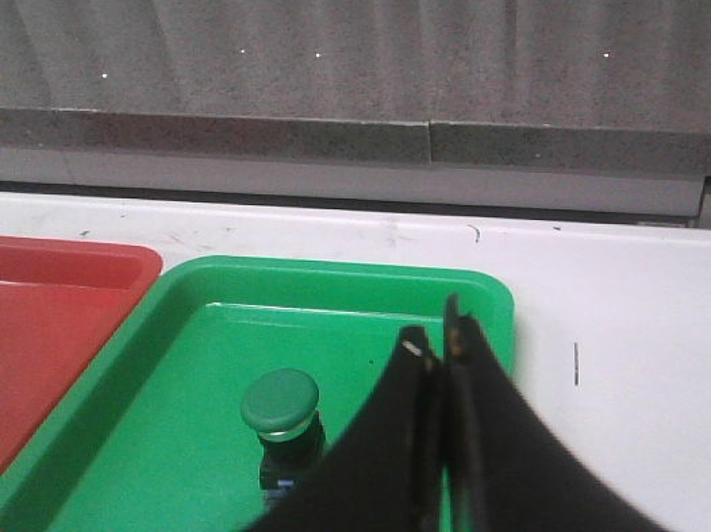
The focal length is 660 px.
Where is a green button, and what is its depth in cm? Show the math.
Position in the image: (280, 400)
Endpoints: (263, 436), (297, 369)
Size in the image = √((297 - 263)² + (436 - 369)²) = 75 px
Physical size ≈ 3.5 cm
Distance from the camera = focal length × physical size / size in the image = 660 × 3.5 / 75 = 30.8 cm
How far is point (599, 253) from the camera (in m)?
0.54
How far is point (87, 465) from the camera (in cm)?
37.8
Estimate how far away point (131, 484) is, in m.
0.37
